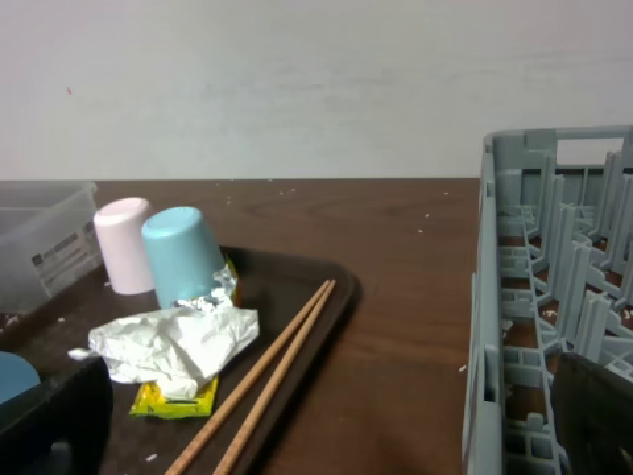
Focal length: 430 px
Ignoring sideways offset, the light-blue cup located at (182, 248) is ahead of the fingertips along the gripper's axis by 27 centimeters.
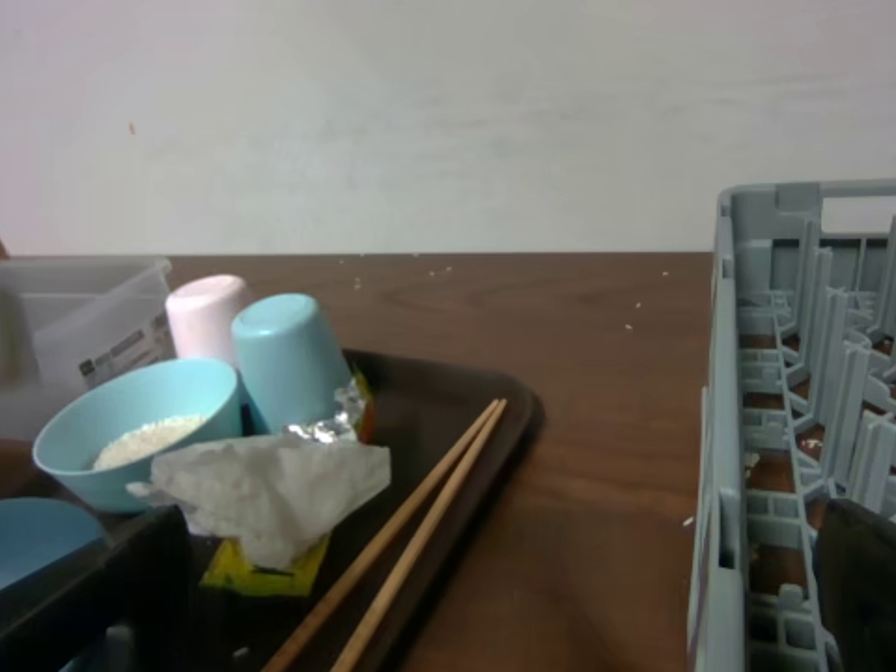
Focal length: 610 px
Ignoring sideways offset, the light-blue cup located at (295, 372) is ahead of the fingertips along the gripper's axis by 26 centimeters.
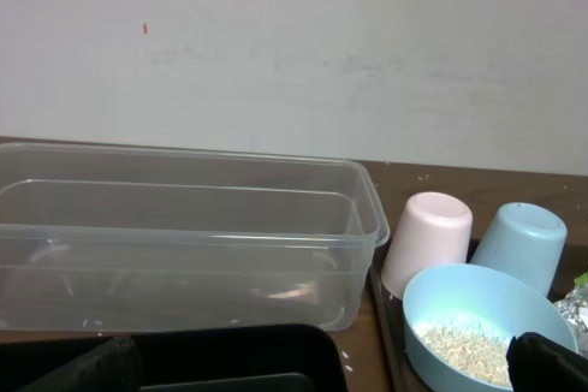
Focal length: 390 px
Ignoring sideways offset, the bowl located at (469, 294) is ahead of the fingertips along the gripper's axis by 19 centimeters.
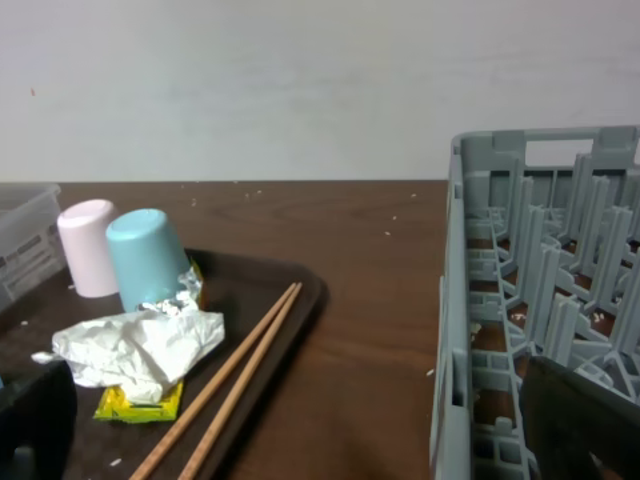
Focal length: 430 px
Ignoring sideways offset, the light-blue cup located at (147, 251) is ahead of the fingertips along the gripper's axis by 27 centimeters.
